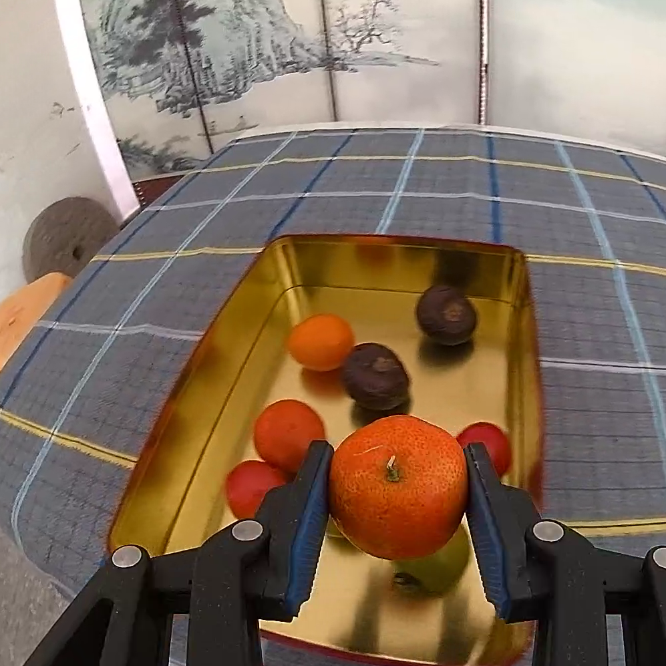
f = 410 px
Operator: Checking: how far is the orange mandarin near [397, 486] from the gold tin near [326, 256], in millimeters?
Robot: The distance is about 220 millimeters.
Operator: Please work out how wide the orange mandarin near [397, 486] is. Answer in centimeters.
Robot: 3.4 centimeters or so.
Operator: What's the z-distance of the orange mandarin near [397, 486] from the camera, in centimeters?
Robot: Roughly 9.1 centimeters from the viewpoint.
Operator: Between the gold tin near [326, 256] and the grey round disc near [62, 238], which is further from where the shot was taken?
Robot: The grey round disc, by depth.
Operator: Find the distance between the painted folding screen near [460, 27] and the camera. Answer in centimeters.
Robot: Roughly 72.2 centimeters from the viewpoint.
